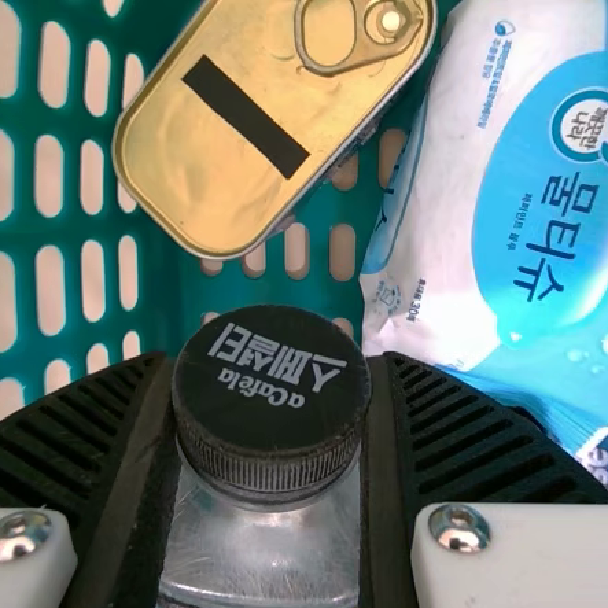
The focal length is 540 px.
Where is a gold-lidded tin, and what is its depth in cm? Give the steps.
Location: (269, 88)
Edge pixels: (188, 26), (345, 153)
Size in the image = sqrt((345 - 188)^2 + (153 - 26)^2) = 202 px
True size: about 5.8 cm
Distance from the camera = focal length * true size / size in the image = 540 * 5.8 / 202 = 15.5 cm
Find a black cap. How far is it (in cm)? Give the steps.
Location: (272, 384)
Edge pixels: (174, 405), (367, 405)
Size in the image = 367 - 174 = 193 px
True size: about 3.7 cm
Distance from the camera = focal length * true size / size in the image = 540 * 3.7 / 193 = 10.4 cm
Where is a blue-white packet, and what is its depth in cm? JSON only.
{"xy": [534, 254], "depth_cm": 15.5}
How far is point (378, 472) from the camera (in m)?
0.087
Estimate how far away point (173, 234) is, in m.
0.164
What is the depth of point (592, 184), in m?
0.148
